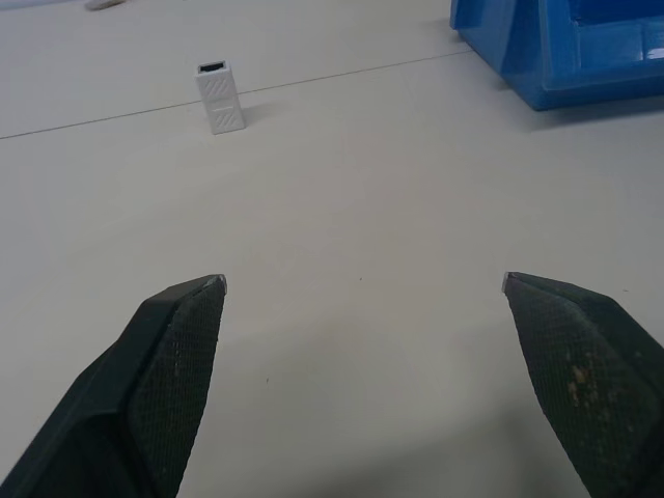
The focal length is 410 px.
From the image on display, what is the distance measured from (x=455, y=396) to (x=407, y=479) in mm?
25

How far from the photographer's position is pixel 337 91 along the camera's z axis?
0.260 meters

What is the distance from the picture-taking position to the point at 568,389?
74 millimetres

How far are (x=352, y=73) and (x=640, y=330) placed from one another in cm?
25.5

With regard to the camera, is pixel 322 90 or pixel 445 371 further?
pixel 322 90

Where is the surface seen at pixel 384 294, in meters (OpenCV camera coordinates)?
(0.018, 0.015, 0.140)

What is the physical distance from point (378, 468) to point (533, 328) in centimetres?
5.1

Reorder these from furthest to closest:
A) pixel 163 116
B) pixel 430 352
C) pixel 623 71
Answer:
pixel 163 116
pixel 623 71
pixel 430 352

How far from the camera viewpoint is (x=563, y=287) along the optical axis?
8.2cm

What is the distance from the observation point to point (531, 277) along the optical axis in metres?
0.094

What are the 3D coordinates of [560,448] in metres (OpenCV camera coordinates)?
(0.052, 0.045, 0.091)

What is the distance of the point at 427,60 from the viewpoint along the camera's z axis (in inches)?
11.26

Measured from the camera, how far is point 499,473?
93 mm

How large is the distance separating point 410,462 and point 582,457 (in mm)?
43

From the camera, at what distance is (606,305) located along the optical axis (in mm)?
73

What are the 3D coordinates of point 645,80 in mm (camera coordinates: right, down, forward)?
(159, -87, 205)

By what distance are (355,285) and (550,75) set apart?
139mm

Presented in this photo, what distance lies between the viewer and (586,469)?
0.227 ft

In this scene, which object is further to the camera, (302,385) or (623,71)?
(623,71)

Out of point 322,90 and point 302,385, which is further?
point 322,90

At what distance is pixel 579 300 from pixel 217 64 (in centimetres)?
21.4

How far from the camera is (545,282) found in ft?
0.289

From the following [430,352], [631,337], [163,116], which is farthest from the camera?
[163,116]
